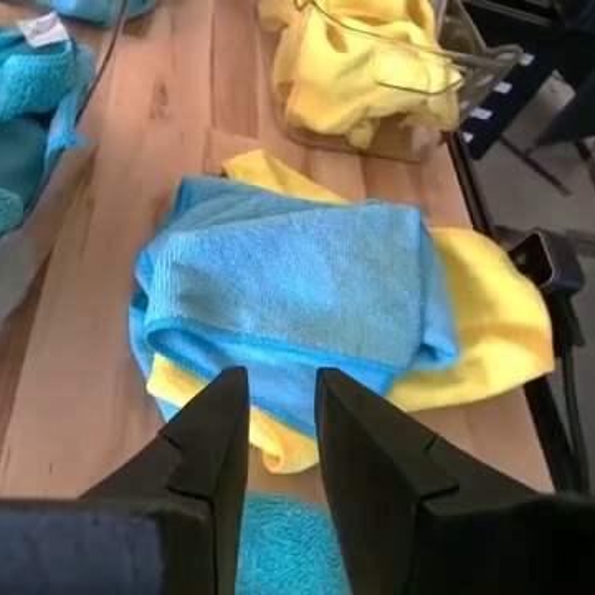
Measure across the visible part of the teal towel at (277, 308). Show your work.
True size ≈ 18.2 cm
Edges: (137, 288), (454, 334)
Size in pixels = √((454 − 137)² + (334 − 288)²) = 320 px
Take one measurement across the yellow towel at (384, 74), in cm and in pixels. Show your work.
True size ≈ 15.2 cm
Edges: (273, 74), (458, 74)
Size in pixels = 458 − 273 = 185 px
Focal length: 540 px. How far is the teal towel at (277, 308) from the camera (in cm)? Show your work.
Depth = focal length × true size ÷ size in pixels = 540 × 18.2 ÷ 320 = 30.7 cm
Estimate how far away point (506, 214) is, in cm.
187.5
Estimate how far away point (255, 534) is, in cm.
25.1
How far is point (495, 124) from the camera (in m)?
0.763
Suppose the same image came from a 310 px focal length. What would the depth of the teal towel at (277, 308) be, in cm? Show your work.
Depth = focal length × true size ÷ size in pixels = 310 × 18.2 ÷ 320 = 17.6 cm
